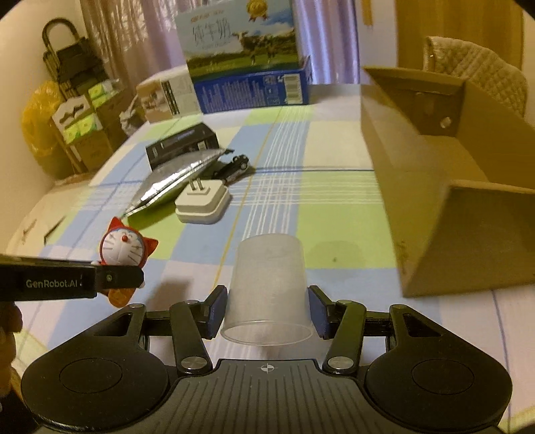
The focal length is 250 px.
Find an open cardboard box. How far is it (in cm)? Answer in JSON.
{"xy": [468, 234], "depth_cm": 13.3}
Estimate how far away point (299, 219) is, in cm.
29.8
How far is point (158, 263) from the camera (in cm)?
28.5
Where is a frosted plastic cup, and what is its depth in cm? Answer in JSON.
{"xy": [268, 287], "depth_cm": 12.7}
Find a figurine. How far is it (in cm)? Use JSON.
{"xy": [122, 249], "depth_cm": 18.8}
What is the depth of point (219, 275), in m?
0.260
